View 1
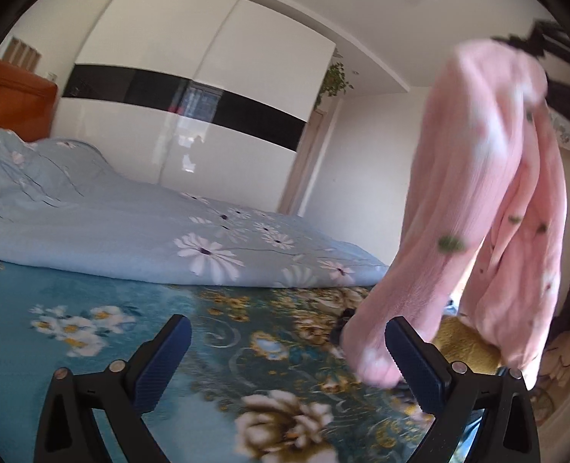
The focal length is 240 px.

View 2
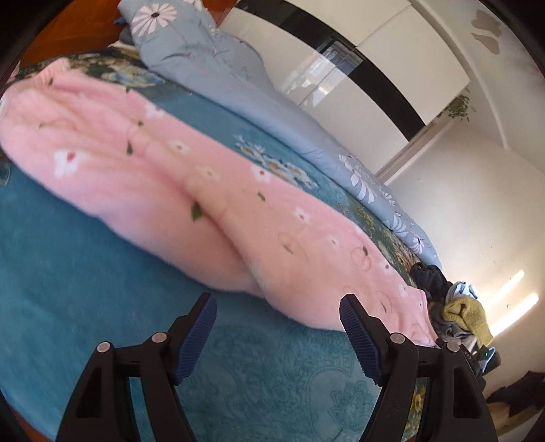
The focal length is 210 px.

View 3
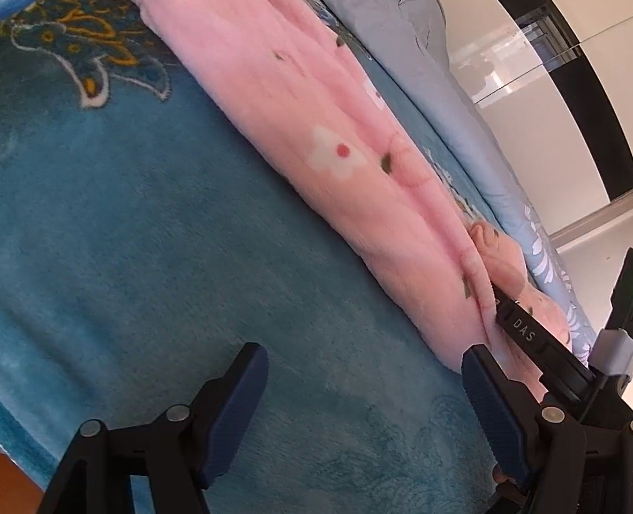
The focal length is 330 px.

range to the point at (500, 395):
0.08 m
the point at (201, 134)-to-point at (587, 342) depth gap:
0.58 m
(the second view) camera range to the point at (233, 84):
0.51 m
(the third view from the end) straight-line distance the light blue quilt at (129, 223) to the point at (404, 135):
2.59 m
